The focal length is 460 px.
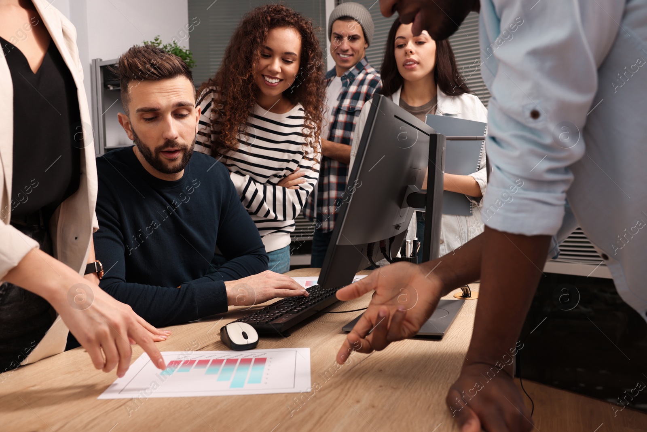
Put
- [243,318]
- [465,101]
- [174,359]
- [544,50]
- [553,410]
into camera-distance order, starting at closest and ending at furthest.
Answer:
1. [544,50]
2. [174,359]
3. [243,318]
4. [553,410]
5. [465,101]

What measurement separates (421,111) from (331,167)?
1.63ft

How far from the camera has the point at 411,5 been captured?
33.7 inches

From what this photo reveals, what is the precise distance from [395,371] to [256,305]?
554 millimetres

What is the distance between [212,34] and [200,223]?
291cm

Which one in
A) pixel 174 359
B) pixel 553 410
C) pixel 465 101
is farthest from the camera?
pixel 465 101

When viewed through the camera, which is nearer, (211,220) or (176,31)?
(211,220)

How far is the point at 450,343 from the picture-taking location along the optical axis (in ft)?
2.70

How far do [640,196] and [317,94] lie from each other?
149 centimetres

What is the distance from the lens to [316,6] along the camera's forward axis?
12.0ft

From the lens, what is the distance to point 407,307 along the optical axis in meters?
0.70

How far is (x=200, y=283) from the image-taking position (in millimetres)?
1087

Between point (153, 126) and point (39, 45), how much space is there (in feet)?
1.46

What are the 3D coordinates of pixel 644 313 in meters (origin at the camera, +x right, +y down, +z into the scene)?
(0.45, 0.14, 0.64)

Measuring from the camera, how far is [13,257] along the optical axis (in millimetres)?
597

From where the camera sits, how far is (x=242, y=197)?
1638 millimetres

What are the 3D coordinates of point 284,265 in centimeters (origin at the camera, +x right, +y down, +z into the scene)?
(-15, 19, 179)

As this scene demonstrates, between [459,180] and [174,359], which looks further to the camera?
[459,180]

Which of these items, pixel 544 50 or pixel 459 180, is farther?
pixel 459 180

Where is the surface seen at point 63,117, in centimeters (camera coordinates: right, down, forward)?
(-53, -20, 94)

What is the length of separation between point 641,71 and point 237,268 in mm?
1097

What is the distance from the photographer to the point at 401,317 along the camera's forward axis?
0.69m

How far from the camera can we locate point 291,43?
171 centimetres
